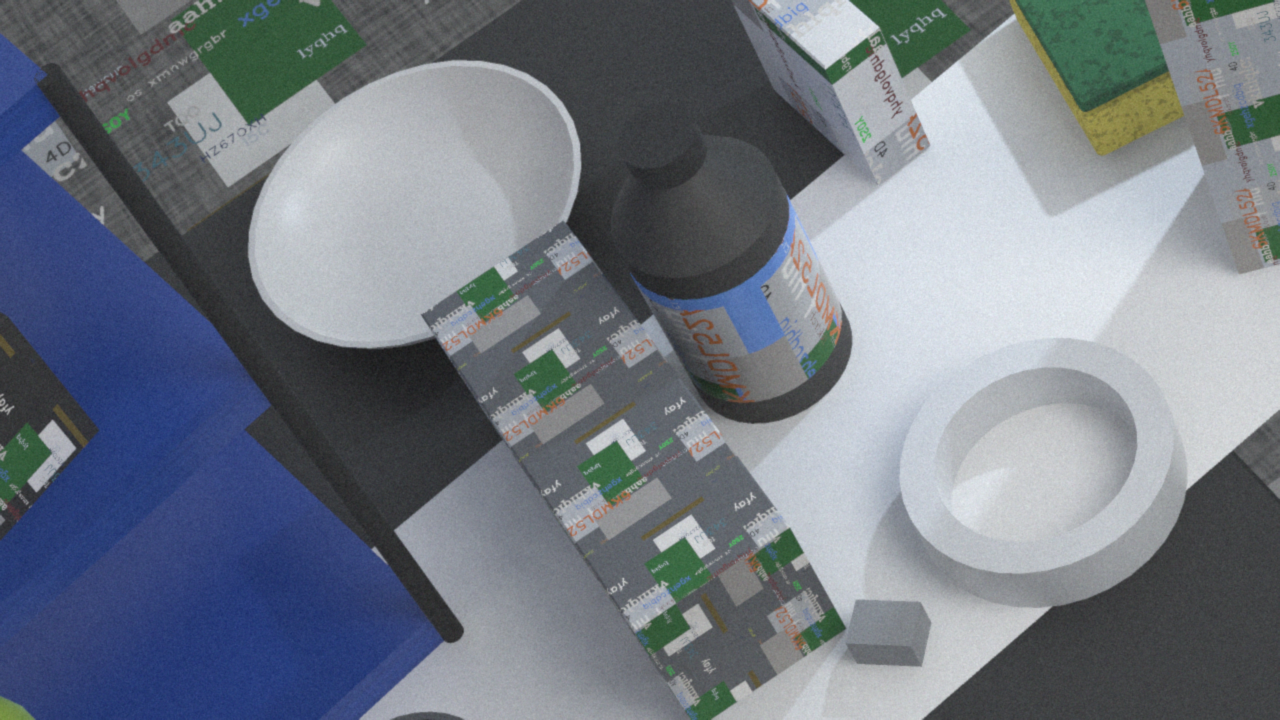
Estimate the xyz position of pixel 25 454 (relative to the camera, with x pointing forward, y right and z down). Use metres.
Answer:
(1.215, -0.211, 0.032)

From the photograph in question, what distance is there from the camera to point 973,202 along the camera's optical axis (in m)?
1.401

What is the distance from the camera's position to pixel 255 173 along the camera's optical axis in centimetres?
266.3

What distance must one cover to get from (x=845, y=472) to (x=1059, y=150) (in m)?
0.163

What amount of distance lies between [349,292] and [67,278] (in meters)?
0.211

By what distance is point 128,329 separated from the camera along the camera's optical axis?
1261 millimetres

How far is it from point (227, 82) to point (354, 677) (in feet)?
4.718

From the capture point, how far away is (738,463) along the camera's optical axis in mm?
1274

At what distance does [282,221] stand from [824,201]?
235mm

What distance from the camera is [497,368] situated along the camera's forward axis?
4.388 feet

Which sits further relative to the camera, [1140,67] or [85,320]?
[1140,67]

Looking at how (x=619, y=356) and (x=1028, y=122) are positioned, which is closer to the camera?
(x=619, y=356)

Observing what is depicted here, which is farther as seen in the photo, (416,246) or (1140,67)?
(416,246)

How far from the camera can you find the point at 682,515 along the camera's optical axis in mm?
1269

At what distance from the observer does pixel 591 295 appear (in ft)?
4.406

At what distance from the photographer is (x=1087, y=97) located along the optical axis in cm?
136.7

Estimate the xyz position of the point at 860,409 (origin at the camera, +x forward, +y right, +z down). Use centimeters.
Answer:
(136.1, 8.5, 1.9)
